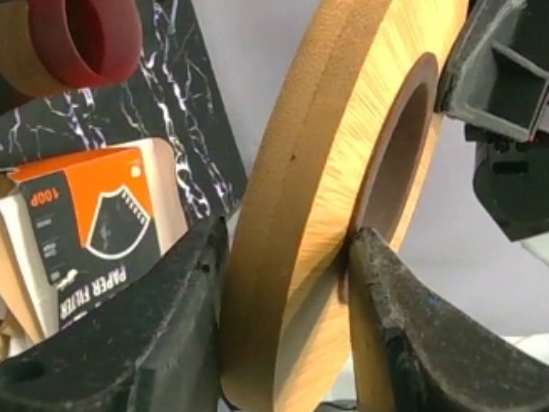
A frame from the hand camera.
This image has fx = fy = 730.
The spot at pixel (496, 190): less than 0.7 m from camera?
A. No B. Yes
B.

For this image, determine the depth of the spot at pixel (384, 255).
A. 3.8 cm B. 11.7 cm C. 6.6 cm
B.

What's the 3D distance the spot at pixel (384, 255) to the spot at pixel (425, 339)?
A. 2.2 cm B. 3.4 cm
B.

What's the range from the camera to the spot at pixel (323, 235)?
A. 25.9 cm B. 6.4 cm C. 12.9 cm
C.

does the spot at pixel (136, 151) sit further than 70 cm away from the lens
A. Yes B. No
B.

